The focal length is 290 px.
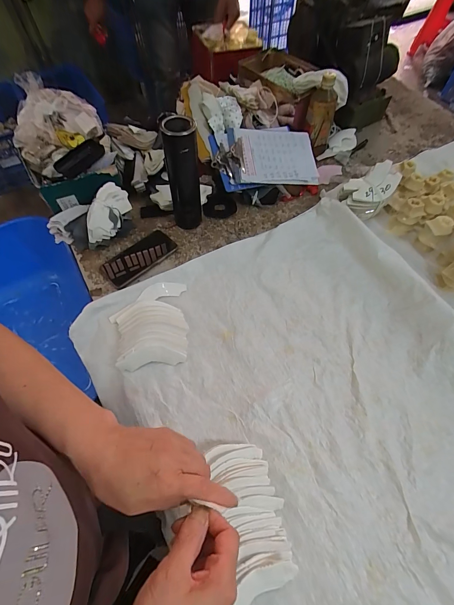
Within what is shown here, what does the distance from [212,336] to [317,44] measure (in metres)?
0.920

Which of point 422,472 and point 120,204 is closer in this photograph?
point 422,472

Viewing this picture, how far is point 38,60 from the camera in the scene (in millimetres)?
1640

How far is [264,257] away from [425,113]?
84.3 centimetres

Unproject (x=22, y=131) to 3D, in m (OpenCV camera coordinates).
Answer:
(-0.456, -0.381, 0.648)

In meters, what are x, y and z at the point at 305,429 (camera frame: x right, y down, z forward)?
(0.128, 0.206, 0.472)

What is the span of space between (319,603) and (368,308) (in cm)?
45.7

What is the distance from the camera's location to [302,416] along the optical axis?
1.578 feet

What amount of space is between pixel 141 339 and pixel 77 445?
0.269 m

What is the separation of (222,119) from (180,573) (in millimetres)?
831

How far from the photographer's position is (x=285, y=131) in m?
0.779

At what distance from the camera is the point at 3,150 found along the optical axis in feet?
5.271

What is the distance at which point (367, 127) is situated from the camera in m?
0.907

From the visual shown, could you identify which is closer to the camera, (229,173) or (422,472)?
(422,472)

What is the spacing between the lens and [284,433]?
1.530ft

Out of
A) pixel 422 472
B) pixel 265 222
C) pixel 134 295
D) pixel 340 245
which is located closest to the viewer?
pixel 422 472

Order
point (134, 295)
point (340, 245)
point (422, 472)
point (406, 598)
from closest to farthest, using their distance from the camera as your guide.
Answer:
point (406, 598)
point (422, 472)
point (134, 295)
point (340, 245)

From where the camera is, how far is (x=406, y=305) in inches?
22.08

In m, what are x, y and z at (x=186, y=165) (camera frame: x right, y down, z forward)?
(-0.078, -0.267, 0.563)

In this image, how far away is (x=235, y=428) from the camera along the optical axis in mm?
470

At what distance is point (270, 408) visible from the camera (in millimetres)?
486

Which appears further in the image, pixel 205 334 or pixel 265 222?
pixel 265 222

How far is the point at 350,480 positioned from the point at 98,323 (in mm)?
510
